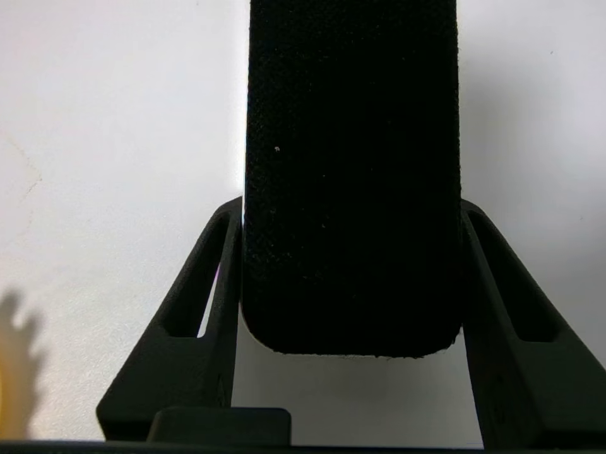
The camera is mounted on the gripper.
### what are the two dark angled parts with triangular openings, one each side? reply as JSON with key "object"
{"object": "gripper fingers"}

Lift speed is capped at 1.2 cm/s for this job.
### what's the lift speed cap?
The lift speed cap is 1.2 cm/s.

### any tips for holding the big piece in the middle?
Hold it squarely by its two long sides and squeeze gently at first.

### How much distance separates the camera from the spot at column 202, row 279?
approx. 100 millimetres

### Looking at this photo, is the spot at column 496, row 50 or the black block at column 351, row 158 farther from where the picture was taken?
the spot at column 496, row 50

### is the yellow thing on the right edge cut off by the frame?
It's on the left edge; yes, cut off.

